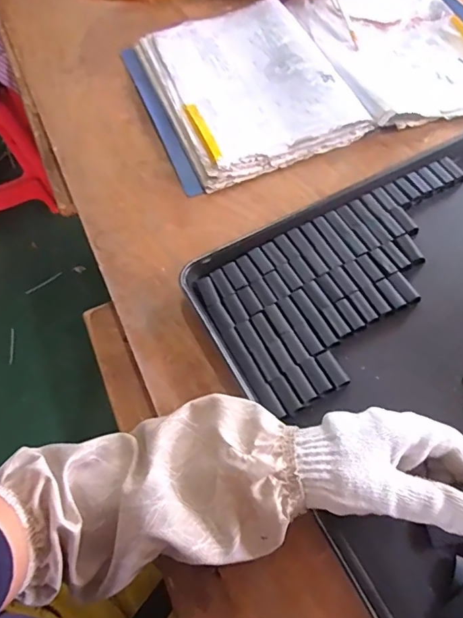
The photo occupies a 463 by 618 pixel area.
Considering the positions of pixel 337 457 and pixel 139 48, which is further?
pixel 139 48

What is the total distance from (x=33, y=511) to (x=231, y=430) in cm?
15.2

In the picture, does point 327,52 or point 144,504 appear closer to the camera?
point 144,504

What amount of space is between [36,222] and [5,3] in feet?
2.527

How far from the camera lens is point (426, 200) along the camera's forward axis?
50.3cm

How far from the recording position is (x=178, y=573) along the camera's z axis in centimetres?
35.9

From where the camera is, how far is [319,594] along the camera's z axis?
0.326 m

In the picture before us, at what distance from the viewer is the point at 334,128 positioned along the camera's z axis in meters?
0.537

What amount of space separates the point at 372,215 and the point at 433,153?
0.117 metres

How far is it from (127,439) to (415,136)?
18.77 inches

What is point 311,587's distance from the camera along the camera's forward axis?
32.9cm

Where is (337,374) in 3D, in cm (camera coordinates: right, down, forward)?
(9.2, 5.6, 39.8)

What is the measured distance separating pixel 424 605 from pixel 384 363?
185 mm

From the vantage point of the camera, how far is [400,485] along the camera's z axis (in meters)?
0.290

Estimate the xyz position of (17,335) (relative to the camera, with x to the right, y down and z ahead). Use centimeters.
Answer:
(-62.9, 7.9, 139.6)

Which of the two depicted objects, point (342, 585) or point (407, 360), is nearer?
point (342, 585)

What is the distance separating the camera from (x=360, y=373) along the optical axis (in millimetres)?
410

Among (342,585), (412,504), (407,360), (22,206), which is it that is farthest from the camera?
(22,206)

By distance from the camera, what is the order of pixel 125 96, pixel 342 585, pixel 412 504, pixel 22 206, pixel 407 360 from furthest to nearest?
pixel 22 206 > pixel 125 96 > pixel 407 360 > pixel 342 585 > pixel 412 504

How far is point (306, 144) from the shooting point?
0.541 meters

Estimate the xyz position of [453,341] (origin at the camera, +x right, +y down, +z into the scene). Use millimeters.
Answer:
(204, 29, 419)

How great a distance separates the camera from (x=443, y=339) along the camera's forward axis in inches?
16.61

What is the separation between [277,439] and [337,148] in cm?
38.3
